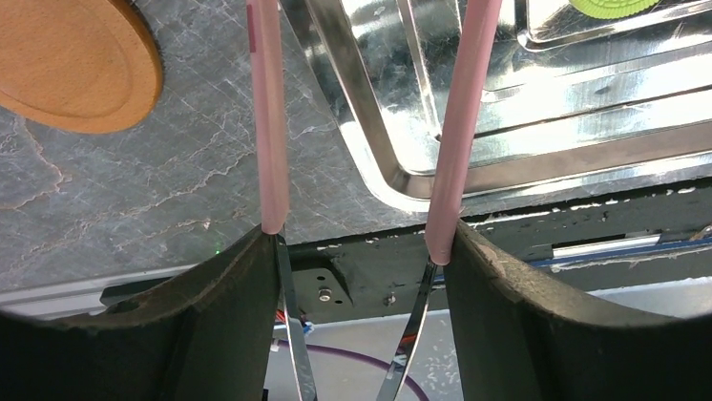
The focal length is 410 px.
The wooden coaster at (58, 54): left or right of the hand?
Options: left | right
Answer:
left
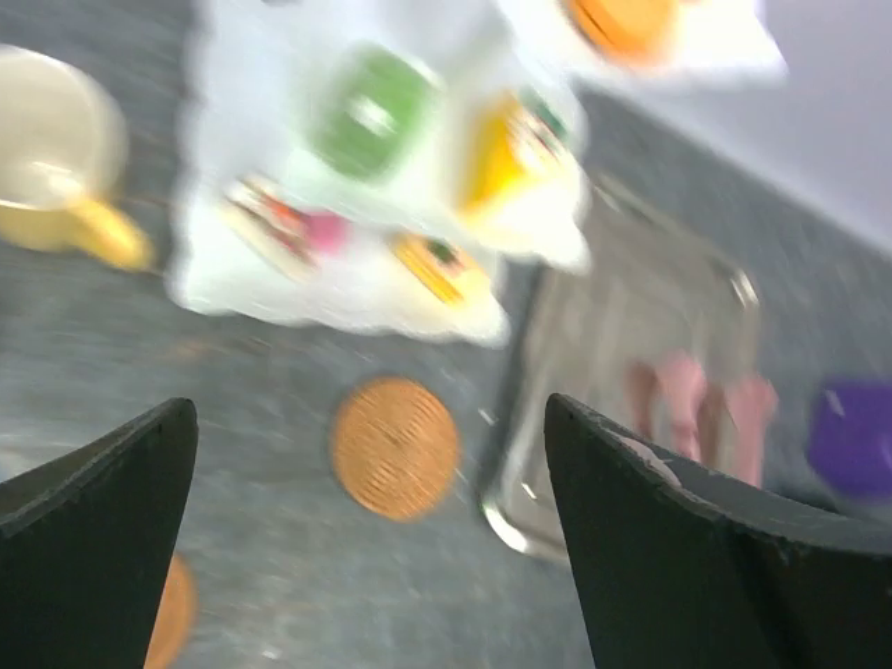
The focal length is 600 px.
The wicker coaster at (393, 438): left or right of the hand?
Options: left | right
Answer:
right
